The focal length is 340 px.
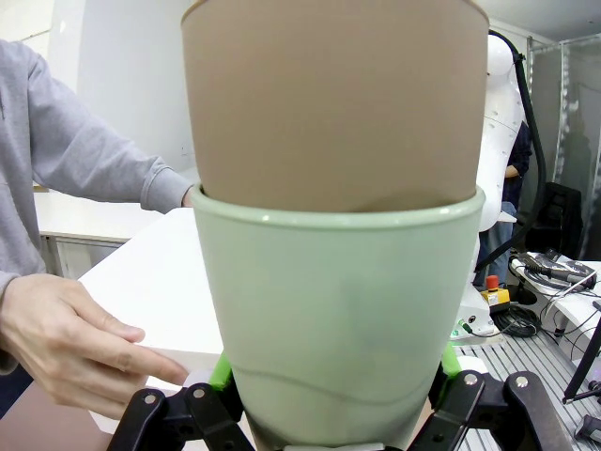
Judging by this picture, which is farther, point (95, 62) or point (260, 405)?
point (95, 62)

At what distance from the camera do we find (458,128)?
6.3 centimetres

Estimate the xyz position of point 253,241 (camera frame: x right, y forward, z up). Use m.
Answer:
(-0.010, 0.068, -0.002)

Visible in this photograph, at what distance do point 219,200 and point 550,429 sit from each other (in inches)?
4.10

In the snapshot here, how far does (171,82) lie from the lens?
8.941ft

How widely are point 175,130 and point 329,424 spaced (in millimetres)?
3289

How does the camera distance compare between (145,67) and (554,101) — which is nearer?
(145,67)

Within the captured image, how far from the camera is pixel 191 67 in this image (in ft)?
0.218

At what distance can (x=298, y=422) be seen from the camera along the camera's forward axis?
0.085 metres

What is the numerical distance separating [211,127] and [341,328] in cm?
5.0

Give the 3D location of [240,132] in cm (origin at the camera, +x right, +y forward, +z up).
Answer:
(-1.2, 6.4, 1.9)

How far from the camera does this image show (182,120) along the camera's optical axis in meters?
3.118

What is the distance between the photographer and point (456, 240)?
6.9 cm

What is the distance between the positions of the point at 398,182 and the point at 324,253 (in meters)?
0.020

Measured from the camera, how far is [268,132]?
6.2 centimetres

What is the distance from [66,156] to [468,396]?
2.027ft

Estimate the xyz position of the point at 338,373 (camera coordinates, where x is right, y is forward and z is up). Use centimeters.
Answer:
(0.9, 7.6, -3.3)

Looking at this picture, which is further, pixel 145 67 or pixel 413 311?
pixel 145 67

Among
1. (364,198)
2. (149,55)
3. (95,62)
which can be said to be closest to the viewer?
(364,198)

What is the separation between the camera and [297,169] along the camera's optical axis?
0.063m

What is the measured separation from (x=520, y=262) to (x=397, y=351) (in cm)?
118.7

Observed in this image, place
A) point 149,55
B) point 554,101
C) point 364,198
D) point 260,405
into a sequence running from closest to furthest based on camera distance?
point 364,198, point 260,405, point 149,55, point 554,101

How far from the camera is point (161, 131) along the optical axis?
8.731ft
